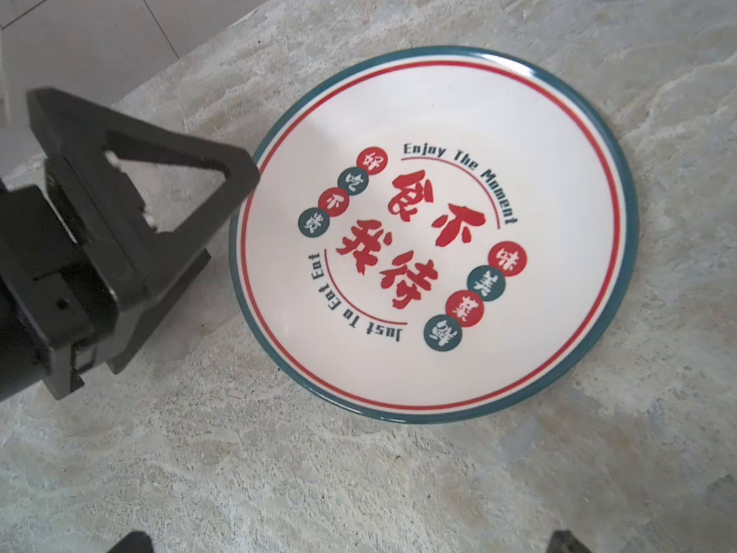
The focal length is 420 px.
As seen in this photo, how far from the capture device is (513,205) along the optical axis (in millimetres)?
229

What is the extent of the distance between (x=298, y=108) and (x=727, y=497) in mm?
270

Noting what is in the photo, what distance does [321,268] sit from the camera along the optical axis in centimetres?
23.1

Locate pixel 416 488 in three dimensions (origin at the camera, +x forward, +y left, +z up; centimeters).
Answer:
(19.0, -2.2, -9.3)

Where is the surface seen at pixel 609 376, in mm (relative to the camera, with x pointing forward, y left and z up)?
(199, -110, -44)

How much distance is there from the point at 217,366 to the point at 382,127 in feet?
0.528

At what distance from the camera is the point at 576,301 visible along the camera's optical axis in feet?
0.646

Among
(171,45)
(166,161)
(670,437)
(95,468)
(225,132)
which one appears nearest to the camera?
(166,161)

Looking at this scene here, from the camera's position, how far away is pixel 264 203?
9.46 inches

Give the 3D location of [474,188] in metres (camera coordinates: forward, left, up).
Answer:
(0.237, -0.056, 0.043)

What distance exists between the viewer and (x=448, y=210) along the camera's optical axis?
0.235 metres

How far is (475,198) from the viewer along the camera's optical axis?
0.235m

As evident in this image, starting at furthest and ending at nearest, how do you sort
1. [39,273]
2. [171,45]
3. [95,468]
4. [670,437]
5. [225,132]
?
[171,45]
[225,132]
[95,468]
[670,437]
[39,273]

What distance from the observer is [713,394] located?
0.191 meters

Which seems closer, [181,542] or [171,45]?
[181,542]

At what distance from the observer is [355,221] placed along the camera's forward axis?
0.240m

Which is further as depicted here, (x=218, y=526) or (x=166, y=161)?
(x=218, y=526)

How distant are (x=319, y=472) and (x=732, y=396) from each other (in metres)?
0.186

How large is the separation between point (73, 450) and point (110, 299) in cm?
14.9

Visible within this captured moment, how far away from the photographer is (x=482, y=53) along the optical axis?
9.85 inches

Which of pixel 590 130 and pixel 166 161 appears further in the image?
pixel 590 130

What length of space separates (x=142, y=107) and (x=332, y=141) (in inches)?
6.43

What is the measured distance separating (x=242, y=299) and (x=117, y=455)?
0.358 ft
